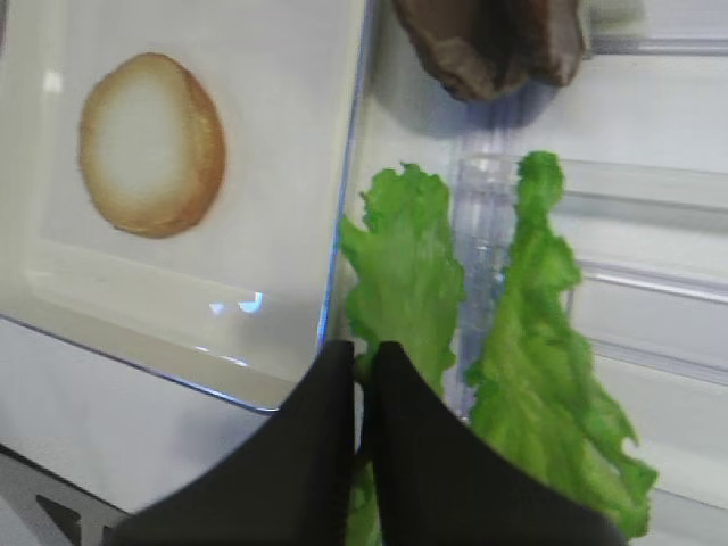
Question: Tell me the distance from the viewpoint to the surface at (645, 369). In cm, please. A rough figure will do. Answer in a sentence.
Answer: I'd say 21cm.

Question: Tell me the distance from the viewpoint to the surface at (258, 350). In cm, please. A rough figure will do. Answer in a sentence.
Answer: I'd say 28cm.

Question: Tell me the distance from the viewpoint to the surface at (639, 388). In cm, please. A rough figure will do. Answer in a sentence.
Answer: I'd say 21cm.

Question: Tell me the distance from the viewpoint to the surface at (640, 341). In cm, please. A rough figure will do. Answer in a sentence.
Answer: I'd say 21cm.

Question: Tell me the distance from the viewpoint to the surface at (573, 325). In cm, please. A rough figure will do. Answer in a sentence.
Answer: I'd say 22cm.

Question: Tell me the distance from the viewpoint to the surface at (491, 451). In cm, please. A rough figure will do. Answer in a sentence.
Answer: I'd say 8cm.

Question: How much distance separates the camera from the surface at (615, 521) (cm)? A rough figure will do. Tell me briefly.
Answer: 13cm, roughly.

Question: Between the surface at (639, 388) and the surface at (258, 350), what's the distance (cm)? A rough figure will do. Tell me briefly.
Answer: About 17cm, straight-line.

